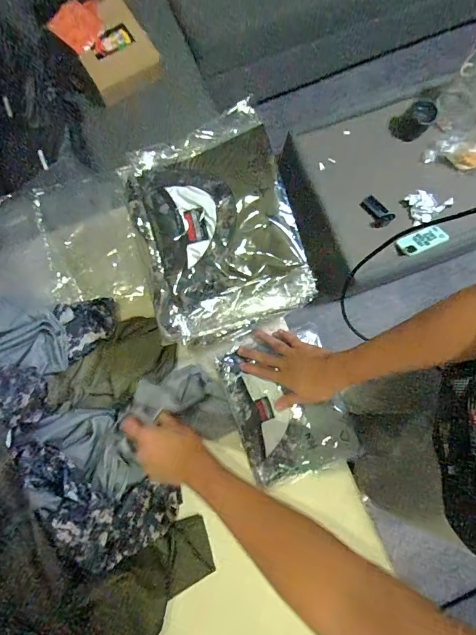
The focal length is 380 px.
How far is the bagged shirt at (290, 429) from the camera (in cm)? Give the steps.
Endpoints: (235, 344), (284, 480)
Physical span: about 25.6 cm
Span in the image = sqrt((284 - 235)^2 + (480 - 344)^2) = 145 px
Distance from the camera = focal length * physical span / span in the image = 380 * 25.6 / 145 = 67.1 cm
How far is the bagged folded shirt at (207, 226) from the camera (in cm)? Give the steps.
Endpoints: (184, 139), (247, 333)
Physical span: about 26.0 cm
Span in the image = sqrt((247 - 184)^2 + (333 - 139)^2) = 204 px
Distance from the camera = focal length * physical span / span in the image = 380 * 26.0 / 204 = 48.4 cm
